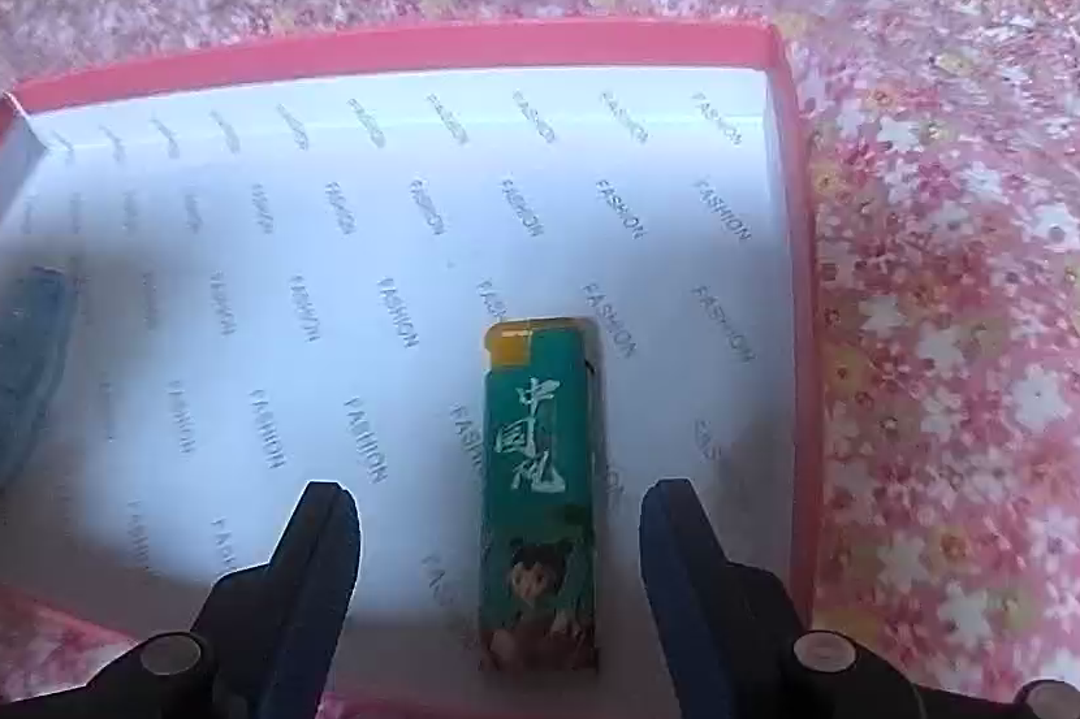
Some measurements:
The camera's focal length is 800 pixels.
the green lighter width: 2.3 centimeters
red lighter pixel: red lighter not visible
